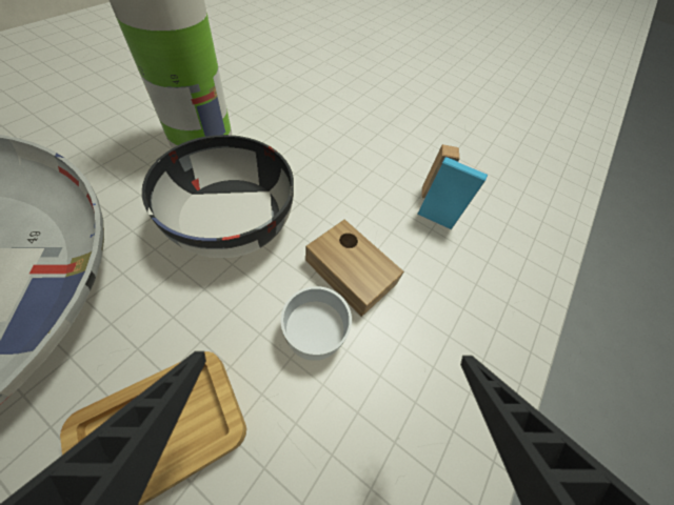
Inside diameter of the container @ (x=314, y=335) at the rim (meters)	0.042 m
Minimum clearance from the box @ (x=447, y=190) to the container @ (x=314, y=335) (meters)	0.121 m
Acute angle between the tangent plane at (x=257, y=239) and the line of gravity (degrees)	6°
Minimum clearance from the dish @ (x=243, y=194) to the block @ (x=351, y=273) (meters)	0.023 m
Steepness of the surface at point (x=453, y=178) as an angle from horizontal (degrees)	90°
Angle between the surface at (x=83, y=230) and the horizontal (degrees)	31°
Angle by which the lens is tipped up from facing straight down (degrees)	33°
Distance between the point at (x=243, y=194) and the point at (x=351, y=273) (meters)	0.122 m
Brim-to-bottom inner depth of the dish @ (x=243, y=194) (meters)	0.038 m
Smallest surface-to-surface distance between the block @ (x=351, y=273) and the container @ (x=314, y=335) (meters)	0.010 m
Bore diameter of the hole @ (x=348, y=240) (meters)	0.014 m
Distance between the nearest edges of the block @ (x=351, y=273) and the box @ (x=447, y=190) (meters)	0.069 m
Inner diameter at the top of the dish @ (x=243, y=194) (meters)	0.100 m
